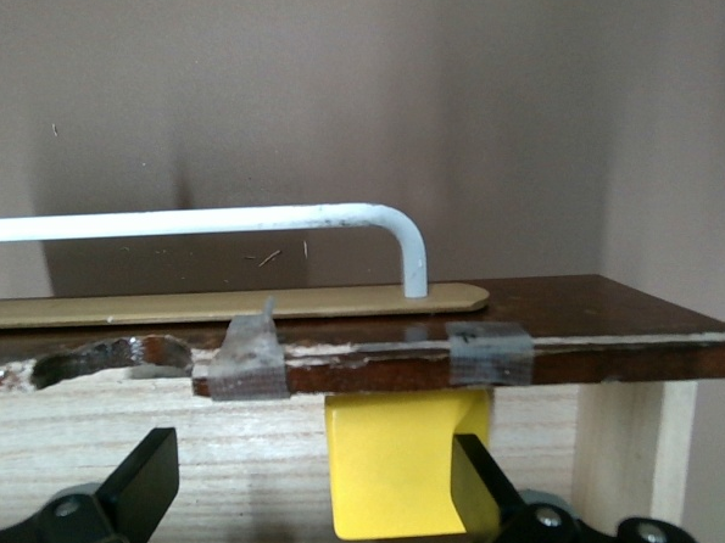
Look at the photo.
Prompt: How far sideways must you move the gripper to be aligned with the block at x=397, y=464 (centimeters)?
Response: right by 2.5

